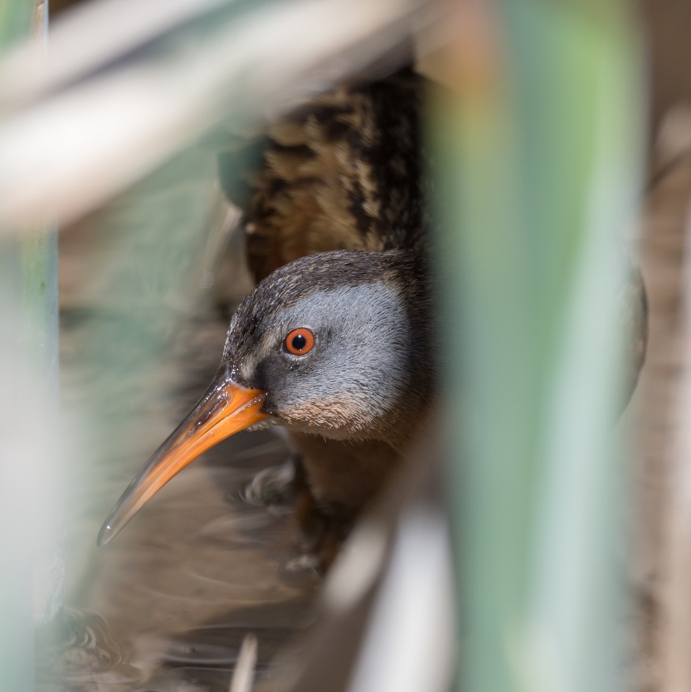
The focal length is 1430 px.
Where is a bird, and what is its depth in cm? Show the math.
Location: (334, 301)
Endpoints: (313, 500), (404, 68)
Size in pixels = √((404 − 313)² + (500 − 68)²) = 441 px
Real size ≈ 7.5 cm
Depth = focal length × real size / size in pixels = 1430 × 7.5 / 441 = 24.3 cm
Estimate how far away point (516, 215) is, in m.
0.135
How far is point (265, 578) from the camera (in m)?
0.292
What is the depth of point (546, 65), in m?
0.134
